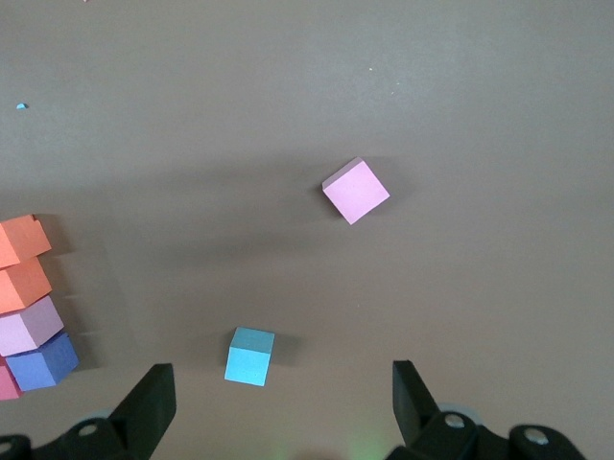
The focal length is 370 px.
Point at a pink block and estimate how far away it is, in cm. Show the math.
Location: (26, 328)
Edge pixels: (19, 310), (35, 348)
Size in pixels = √((35 − 19)² + (348 − 310)²) = 41 px
Physical size ≈ 6.2 cm
Depth = focal length × physical size / size in pixels = 370 × 6.2 / 41 = 56.0 cm
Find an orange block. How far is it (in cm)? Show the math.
Location: (24, 240)
Edge pixels: (12, 218), (26, 259)
Size in pixels = √((26 − 12)² + (259 − 218)²) = 43 px
Physical size ≈ 6.0 cm
Depth = focal length × physical size / size in pixels = 370 × 6.0 / 43 = 51.6 cm
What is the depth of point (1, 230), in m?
0.50
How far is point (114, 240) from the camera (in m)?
0.56
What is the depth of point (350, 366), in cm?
61.4
